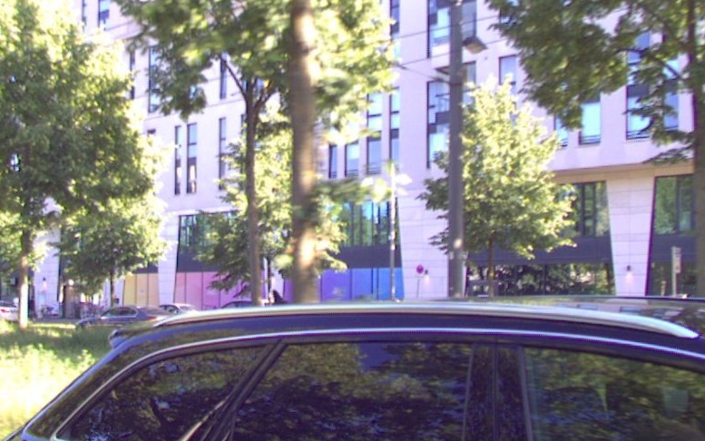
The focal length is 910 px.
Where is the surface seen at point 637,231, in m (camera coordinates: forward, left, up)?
(41.90, -12.51, -0.54)

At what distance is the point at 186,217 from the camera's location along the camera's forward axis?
193 ft

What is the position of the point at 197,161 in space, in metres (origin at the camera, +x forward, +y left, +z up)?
(58.46, 10.21, 3.75)

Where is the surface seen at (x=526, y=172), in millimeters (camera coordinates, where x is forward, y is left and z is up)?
(30796, -5665, 1495)

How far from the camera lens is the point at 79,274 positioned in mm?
42304

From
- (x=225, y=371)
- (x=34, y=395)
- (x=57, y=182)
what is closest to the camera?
(x=34, y=395)

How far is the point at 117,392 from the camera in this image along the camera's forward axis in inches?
368

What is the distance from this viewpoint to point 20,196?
27467 mm

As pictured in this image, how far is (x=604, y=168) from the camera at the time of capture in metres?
41.4

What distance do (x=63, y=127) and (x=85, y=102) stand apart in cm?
124

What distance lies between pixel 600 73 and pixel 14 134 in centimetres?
1776

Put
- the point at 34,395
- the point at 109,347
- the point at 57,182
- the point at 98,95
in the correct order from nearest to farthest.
the point at 34,395 → the point at 109,347 → the point at 57,182 → the point at 98,95

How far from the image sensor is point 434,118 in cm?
4604

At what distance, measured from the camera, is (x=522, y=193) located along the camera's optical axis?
30607 millimetres

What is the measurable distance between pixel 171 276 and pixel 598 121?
29.8 m

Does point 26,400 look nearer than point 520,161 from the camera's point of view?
Yes

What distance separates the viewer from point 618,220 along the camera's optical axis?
1670 inches

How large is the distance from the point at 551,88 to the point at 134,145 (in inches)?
574

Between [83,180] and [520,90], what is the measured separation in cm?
1397

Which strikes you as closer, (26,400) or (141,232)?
(26,400)

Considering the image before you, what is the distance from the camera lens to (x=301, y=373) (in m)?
17.0

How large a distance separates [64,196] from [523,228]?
14980 millimetres
